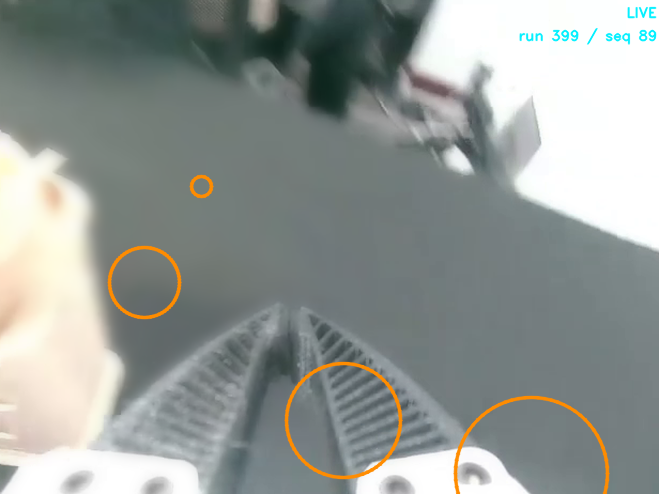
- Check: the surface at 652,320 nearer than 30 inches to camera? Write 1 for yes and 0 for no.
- 1
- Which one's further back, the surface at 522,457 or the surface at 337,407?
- The surface at 522,457.
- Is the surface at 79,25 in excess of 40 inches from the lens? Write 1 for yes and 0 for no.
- 0
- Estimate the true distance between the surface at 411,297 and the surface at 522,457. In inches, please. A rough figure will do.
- 5 inches.
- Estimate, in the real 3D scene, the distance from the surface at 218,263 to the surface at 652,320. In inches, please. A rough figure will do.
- 15 inches.
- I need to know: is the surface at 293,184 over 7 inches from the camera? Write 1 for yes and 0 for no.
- 1
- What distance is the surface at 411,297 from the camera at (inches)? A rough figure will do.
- 15 inches.
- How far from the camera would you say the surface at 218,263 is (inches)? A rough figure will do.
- 14 inches.
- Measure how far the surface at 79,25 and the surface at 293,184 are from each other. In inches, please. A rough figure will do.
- 10 inches.
